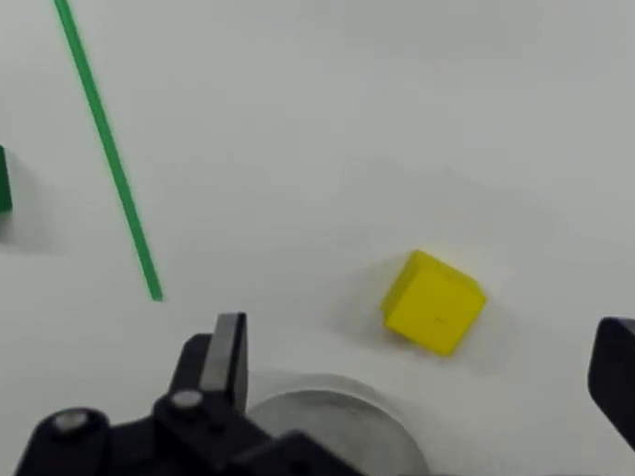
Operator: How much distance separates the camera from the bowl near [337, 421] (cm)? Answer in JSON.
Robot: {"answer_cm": 48.1}
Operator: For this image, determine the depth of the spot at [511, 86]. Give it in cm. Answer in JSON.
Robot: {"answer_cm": 43.7}
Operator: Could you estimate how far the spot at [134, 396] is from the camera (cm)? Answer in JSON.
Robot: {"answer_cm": 49.8}
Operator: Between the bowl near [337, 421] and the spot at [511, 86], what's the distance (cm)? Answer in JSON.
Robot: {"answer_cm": 27.1}
